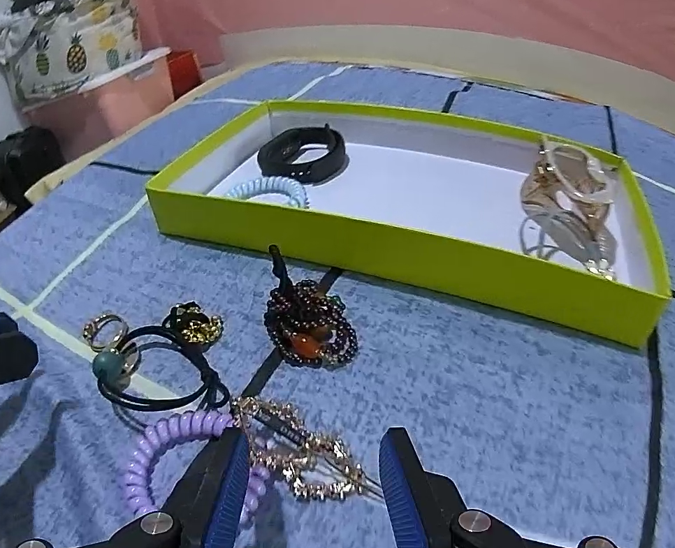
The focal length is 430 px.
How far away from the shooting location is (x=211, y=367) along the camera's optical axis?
17.0cm

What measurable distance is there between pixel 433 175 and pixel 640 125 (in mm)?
288

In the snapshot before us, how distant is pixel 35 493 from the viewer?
0.122m

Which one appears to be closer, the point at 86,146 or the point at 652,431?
the point at 652,431

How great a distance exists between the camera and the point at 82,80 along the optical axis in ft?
3.641

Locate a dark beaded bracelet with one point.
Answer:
(310, 330)

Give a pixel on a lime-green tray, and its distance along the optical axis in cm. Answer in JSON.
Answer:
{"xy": [406, 244], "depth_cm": 18.5}

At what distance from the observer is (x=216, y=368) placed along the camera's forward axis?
0.170 m

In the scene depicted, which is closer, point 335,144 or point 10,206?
point 335,144

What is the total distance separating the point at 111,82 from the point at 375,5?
0.905m

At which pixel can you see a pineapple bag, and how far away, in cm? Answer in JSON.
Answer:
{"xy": [82, 75], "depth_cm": 109.9}

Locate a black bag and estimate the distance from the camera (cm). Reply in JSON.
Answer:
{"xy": [21, 167], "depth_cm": 113.8}

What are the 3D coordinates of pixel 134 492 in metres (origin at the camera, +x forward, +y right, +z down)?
(0.121, -0.069, 0.073)

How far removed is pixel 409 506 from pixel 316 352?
0.293 ft

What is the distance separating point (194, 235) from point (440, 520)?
204mm

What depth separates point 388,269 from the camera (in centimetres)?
19.9

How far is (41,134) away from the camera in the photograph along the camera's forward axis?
1.209m

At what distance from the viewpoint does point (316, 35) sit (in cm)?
144.5

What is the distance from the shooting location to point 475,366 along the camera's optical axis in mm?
164

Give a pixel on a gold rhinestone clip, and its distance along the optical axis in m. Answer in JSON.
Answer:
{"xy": [307, 453], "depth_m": 0.135}

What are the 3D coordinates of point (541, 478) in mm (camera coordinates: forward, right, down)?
(126, 73, 68)

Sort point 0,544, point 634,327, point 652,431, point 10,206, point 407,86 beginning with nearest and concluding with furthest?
point 0,544, point 652,431, point 634,327, point 407,86, point 10,206
